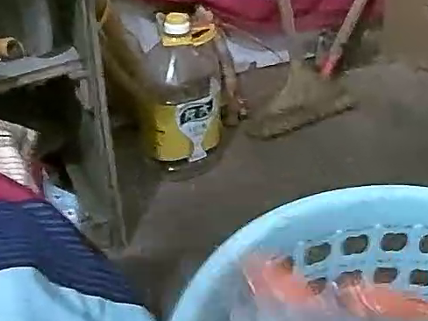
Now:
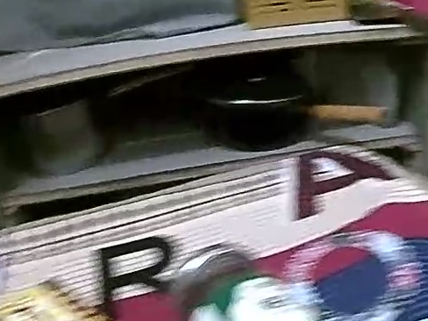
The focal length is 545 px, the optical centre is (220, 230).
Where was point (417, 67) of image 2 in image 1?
out of view
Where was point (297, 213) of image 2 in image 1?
out of view
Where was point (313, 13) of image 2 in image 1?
out of view
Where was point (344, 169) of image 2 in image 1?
out of view
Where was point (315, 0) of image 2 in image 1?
out of view
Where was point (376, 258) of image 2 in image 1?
out of view
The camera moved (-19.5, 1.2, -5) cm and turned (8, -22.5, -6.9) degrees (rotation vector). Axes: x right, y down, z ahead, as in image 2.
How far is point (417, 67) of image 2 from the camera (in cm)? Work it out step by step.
Same point in image 1: out of view, so can't triangulate
Depth ≈ 77.5 cm
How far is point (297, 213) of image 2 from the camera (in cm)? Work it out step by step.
Same point in image 1: out of view, so can't triangulate
Depth ≈ 41.0 cm
